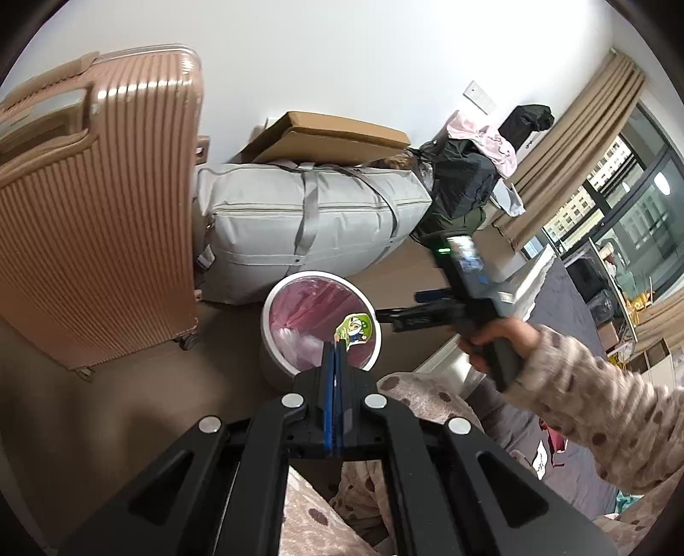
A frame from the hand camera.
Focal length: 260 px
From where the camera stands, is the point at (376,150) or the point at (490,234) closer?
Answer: point at (376,150)
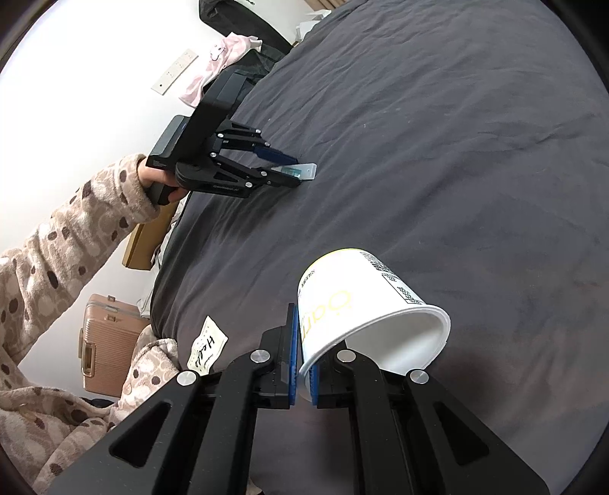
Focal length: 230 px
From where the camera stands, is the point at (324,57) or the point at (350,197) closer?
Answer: point at (350,197)
